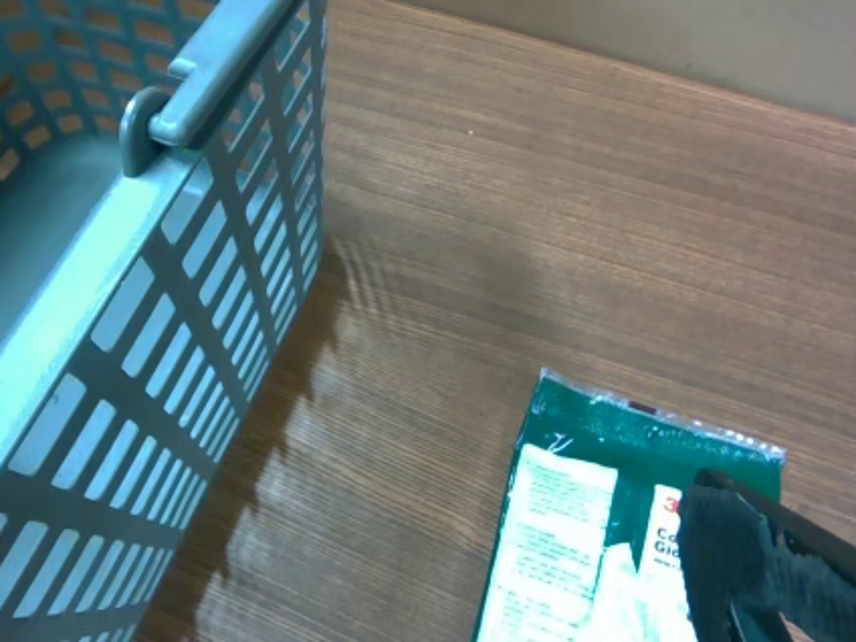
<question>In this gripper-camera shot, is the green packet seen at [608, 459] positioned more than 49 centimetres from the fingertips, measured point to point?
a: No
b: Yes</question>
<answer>a: No</answer>
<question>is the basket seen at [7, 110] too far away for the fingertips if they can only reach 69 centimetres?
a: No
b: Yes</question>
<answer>a: No</answer>
